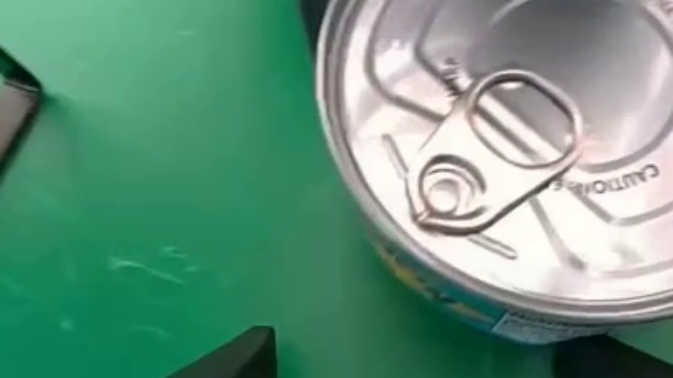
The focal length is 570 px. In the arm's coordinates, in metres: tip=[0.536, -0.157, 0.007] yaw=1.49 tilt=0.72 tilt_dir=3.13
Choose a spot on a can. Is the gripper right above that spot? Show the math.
Can: at (595, 100)
Spot straight below the gripper: (424, 350)
Offset right in the image: about 0.025 m
Offset up in the image: about 0.028 m
Image right, in the arm's axes = (cos(yaw), sin(yaw)) = (cos(1.49), sin(1.49)) = (0.081, 0.997)
Image up, in the arm's axes = (-sin(yaw), cos(yaw)) = (-0.997, 0.081)
Move = offset right * image right + offset up * image up = 0.025 * (0.081, 0.997) + 0.028 * (-0.997, 0.081) = (-0.026, 0.027) m
Target = tip + move = (0.536, -0.157) + (-0.026, 0.027) = (0.510, -0.130) m
Length of the move = sqrt((-0.026)^2 + 0.027^2) = 0.037 m
Lined up (within 0.02 m)? 0.037 >= 0.02, so no
